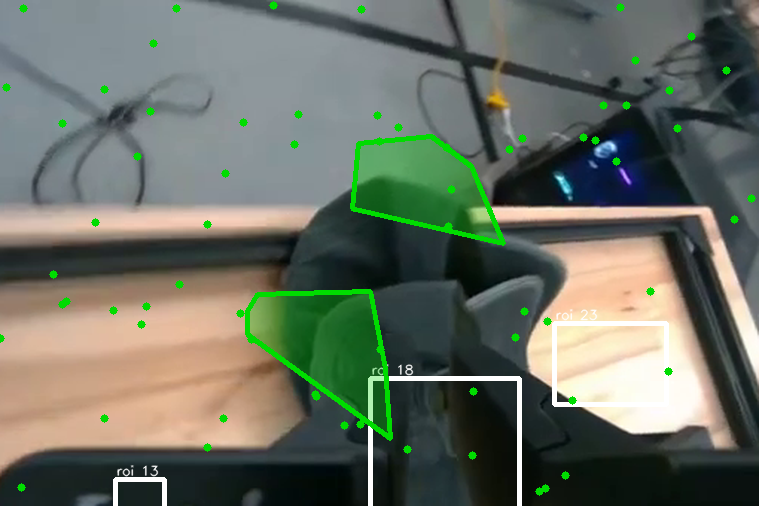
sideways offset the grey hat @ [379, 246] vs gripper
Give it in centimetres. 1.8 left
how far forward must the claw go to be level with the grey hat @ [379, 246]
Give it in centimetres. 19.9
